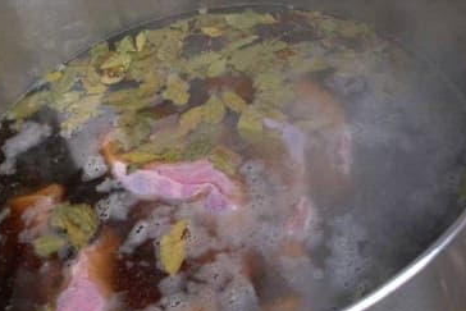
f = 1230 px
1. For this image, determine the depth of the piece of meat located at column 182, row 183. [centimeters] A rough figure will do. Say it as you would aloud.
ninety-four centimetres
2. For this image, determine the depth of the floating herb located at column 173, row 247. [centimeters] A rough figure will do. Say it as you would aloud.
ninety centimetres
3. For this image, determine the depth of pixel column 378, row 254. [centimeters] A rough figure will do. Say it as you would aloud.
eighty-six centimetres
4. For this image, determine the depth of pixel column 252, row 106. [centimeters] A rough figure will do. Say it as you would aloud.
ninety-nine centimetres
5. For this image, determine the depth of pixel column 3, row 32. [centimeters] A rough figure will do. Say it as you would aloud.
one hundred six centimetres
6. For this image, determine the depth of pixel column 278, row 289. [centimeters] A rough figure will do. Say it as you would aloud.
eighty-five centimetres
